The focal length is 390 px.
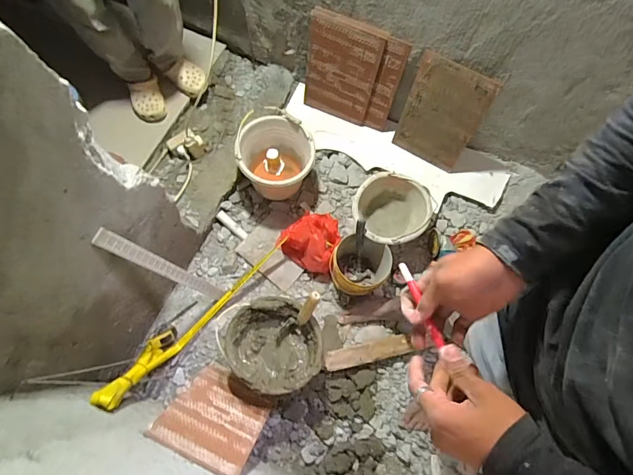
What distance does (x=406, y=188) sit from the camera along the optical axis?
1.322 m

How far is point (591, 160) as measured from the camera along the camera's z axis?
1.272 ft

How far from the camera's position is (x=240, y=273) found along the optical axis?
136.2 centimetres

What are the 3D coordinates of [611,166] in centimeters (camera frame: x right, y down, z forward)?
(28.5, -6.8, 37.6)

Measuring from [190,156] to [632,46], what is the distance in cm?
127.9

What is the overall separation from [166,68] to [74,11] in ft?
1.146

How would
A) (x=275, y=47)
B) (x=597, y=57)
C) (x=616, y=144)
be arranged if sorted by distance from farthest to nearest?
1. (x=275, y=47)
2. (x=597, y=57)
3. (x=616, y=144)

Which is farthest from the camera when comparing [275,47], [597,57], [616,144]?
[275,47]

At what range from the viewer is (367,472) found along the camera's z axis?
3.821ft

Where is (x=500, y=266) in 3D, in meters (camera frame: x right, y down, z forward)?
(0.195, 0.031, 0.414)

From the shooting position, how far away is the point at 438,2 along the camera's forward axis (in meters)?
0.997

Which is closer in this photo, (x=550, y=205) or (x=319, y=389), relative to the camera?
(x=550, y=205)

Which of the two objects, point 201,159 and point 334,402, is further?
point 201,159

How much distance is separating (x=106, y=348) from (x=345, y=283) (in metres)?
0.706

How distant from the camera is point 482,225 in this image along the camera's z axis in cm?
138.8

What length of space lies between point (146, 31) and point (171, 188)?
0.486m

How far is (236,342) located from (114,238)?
0.463 meters

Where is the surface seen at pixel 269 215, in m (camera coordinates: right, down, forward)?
(-0.172, -0.080, 1.425)

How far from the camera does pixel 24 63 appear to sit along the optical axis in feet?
1.735

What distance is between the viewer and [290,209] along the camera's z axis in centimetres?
143.6

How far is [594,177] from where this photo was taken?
0.385m

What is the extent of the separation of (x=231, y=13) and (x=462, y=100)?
80.4 cm
